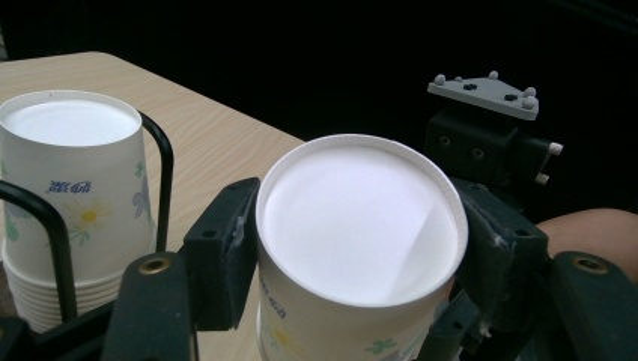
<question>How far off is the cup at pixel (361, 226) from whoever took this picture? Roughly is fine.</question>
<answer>It's roughly 8 cm from the lens.</answer>
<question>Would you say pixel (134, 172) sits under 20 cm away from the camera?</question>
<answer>yes</answer>
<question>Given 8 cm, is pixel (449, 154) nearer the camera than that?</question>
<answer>no</answer>
